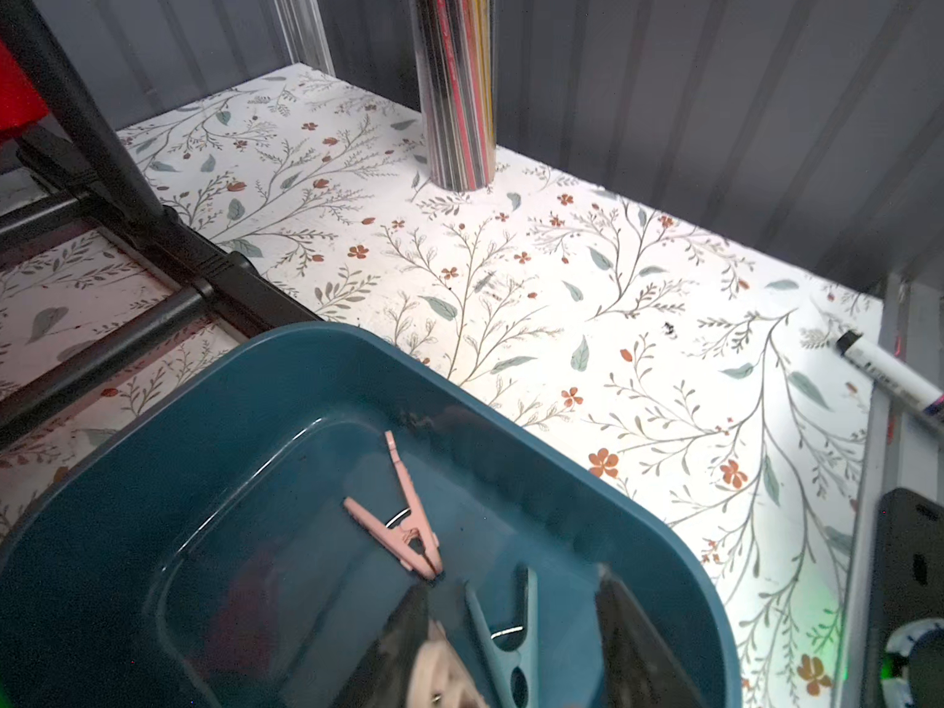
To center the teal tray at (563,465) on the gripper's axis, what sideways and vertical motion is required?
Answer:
2.1 centimetres to the right; 2.5 centimetres down.
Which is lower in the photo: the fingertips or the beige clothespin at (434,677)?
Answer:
The beige clothespin at (434,677).
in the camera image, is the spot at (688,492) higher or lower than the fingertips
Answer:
Higher.
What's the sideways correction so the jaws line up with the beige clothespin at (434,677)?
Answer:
1.6 centimetres to the left.
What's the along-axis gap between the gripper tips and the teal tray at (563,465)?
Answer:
7.6 centimetres.
